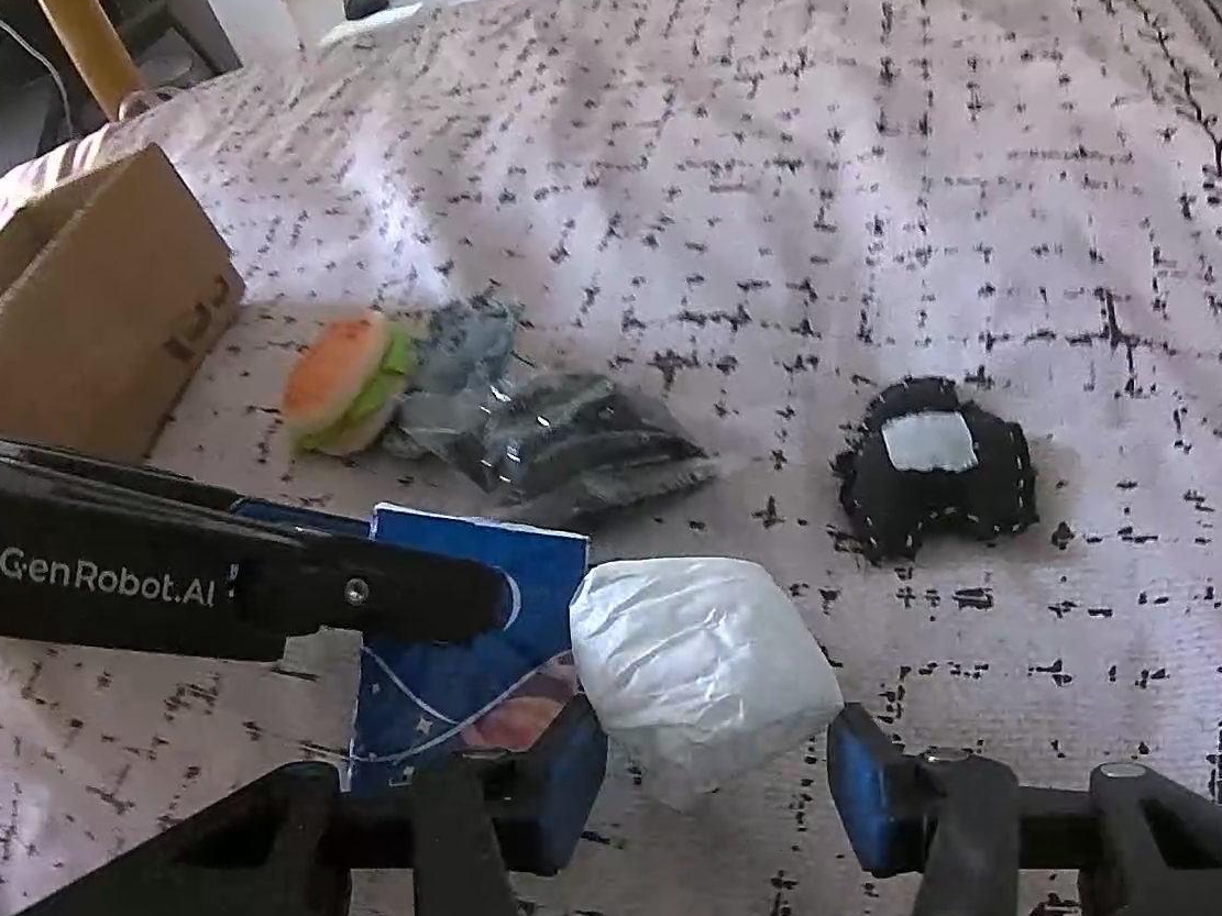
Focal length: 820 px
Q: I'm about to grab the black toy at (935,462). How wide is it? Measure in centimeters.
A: roughly 5.6 cm
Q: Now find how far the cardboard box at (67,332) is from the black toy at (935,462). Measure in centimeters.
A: roughly 33.0 cm
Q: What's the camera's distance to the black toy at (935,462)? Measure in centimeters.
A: roughly 22.4 cm
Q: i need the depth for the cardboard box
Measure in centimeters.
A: roughly 24.9 cm
